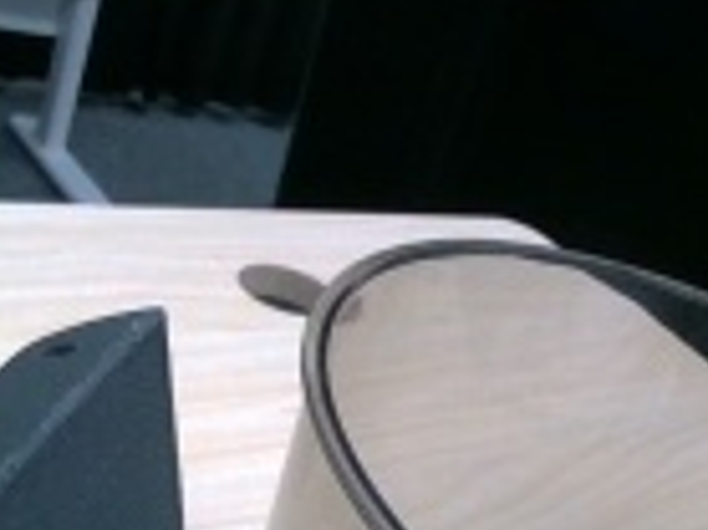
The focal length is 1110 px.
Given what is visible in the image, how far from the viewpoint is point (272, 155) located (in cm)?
275.4

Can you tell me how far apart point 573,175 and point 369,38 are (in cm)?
37.0

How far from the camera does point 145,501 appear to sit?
0.09 meters

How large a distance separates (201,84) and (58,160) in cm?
62.3

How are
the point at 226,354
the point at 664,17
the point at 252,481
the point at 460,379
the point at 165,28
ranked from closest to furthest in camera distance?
the point at 460,379 → the point at 252,481 → the point at 226,354 → the point at 664,17 → the point at 165,28

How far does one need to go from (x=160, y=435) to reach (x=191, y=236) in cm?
49.5

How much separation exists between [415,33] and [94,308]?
124.6cm

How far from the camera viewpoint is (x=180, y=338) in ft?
1.61

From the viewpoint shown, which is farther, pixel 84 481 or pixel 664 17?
pixel 664 17

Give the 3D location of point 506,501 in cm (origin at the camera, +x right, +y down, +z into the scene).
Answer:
(3.0, 4.6, 21.3)

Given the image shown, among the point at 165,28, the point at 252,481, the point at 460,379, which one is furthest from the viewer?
the point at 165,28

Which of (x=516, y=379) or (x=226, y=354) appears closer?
(x=516, y=379)

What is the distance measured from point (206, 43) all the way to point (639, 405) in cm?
258.3

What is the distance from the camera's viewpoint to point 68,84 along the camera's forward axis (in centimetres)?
222.0

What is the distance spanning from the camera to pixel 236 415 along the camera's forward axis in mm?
450

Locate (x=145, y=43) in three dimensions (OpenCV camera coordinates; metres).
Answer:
(-0.469, -0.508, 2.647)

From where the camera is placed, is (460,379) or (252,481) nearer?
(460,379)

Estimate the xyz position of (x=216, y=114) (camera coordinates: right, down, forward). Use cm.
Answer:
(-33.1, -37.1, 283.2)

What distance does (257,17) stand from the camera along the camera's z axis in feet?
9.01

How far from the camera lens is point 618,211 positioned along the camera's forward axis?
161.7 centimetres

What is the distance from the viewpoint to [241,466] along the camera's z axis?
0.42 m

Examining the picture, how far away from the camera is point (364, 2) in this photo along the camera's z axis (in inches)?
63.98

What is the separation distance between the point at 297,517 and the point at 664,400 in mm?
96
